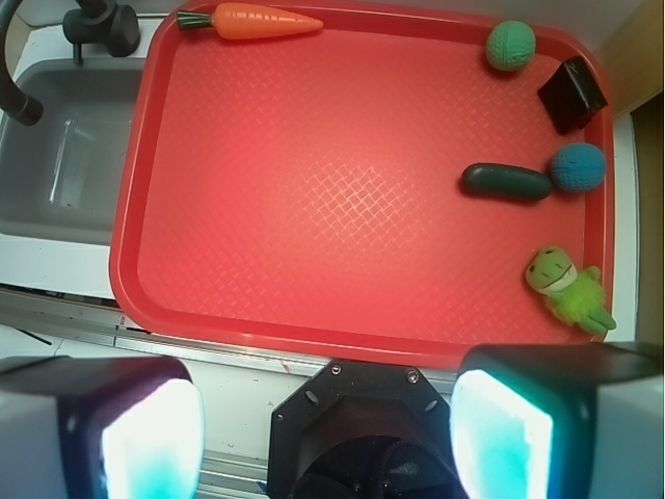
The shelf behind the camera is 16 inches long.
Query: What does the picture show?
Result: A robot gripper is over a red tray holding a toy carrot, two textured balls, a black block, a dark green elongated object and a green plush toy, with a grey sink at the left.
Query: Using depth, how far is the green knitted ball at 510,46 from the small matte black box at 573,96?
Result: Roughly 65 mm.
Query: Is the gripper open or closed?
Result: The gripper is open.
Query: What's the z-distance of the green knitted ball at 510,46 from the camera?
Result: Roughly 266 mm.
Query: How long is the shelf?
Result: 16 inches
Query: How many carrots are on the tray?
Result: There is one carrot on the tray.
